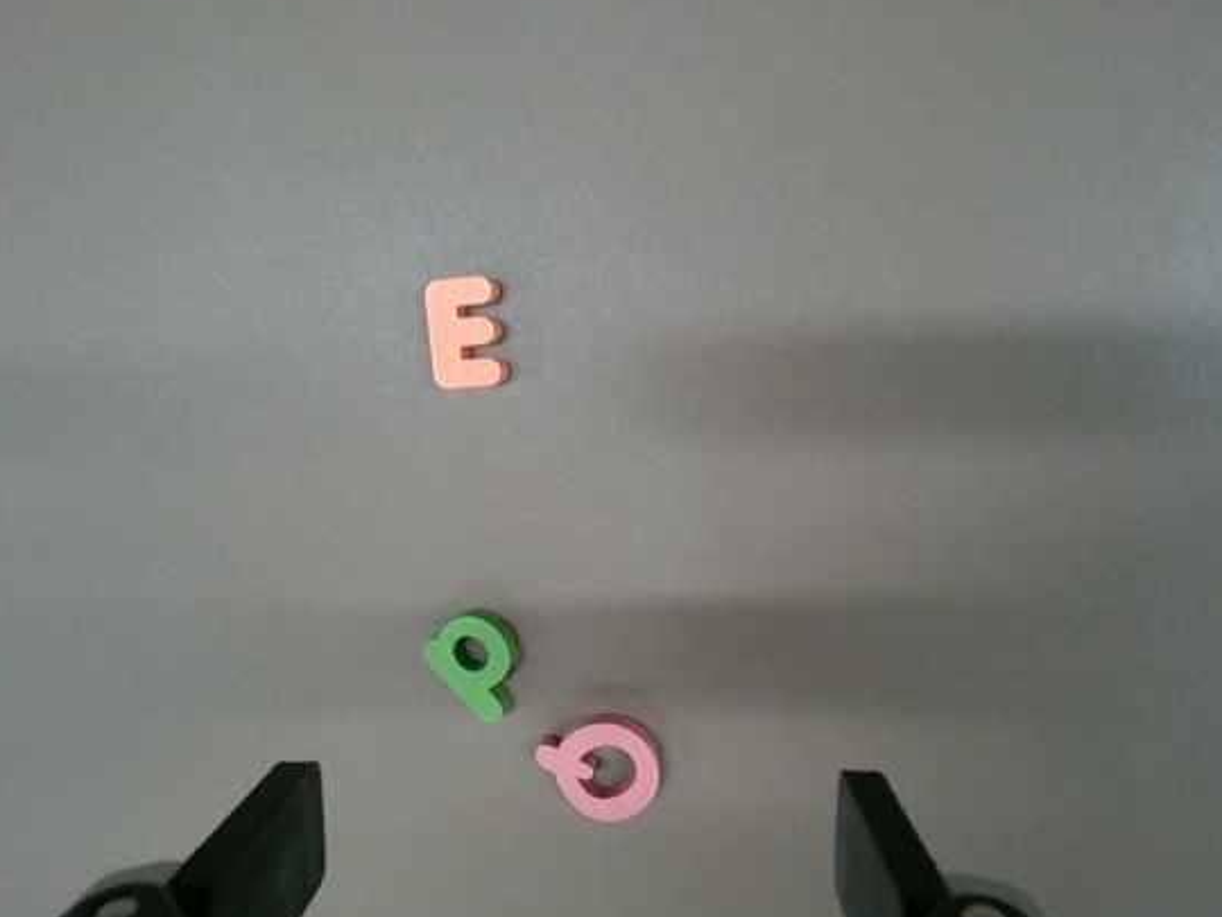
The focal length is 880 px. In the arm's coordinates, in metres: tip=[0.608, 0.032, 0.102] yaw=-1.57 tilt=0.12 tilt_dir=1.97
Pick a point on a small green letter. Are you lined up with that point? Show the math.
Small green letter: pixel (476, 680)
Going straight down, the gripper lands at: (640, 636)
Error right in the picture ≈ -0.050 m
Error up in the picture ≈ -0.012 m
Picture right, in the arm's axes = (cos(yaw), sin(yaw)) = (cos(-1.57), sin(-1.57)) = (0.001, -1.000)
Picture up, in the arm's axes = (-sin(yaw), cos(yaw)) = (1.000, 0.001)
Move = error right × picture right + error up × picture up = -0.050 × (0.001, -1.000) + (-0.012) × (1.000, 0.001) = (-0.012, 0.050) m
New position = tip + move = (0.608, 0.032) + (-0.012, 0.050) = (0.596, 0.082) m
Length of the move = √((-0.012)² + 0.050²) = 0.051 m
Lined up (within 0.02 m)? 0.051 ≥ 0.02, so no
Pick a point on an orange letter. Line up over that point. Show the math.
Orange letter: pixel (455, 333)
Going straight down, the gripper lands at: (640, 636)
Error right in the picture ≈ -0.051 m
Error up in the picture ≈ 0.093 m
Picture right, in the arm's axes = (cos(yaw), sin(yaw)) = (cos(-1.57), sin(-1.57)) = (0.001, -1.000)
Picture up, in the arm's axes = (-sin(yaw), cos(yaw)) = (1.000, 0.001)
Move = error right × picture right + error up × picture up = -0.051 × (0.001, -1.000) + 0.093 × (1.000, 0.001) = (0.093, 0.051) m
New position = tip + move = (0.608, 0.032) + (0.093, 0.051) = (0.701, 0.083) m
Length of the move = √(0.093² + 0.051²) = 0.106 m
Lined up to begin with (within 0.02 m)? 0.106 ≥ 0.02, so no
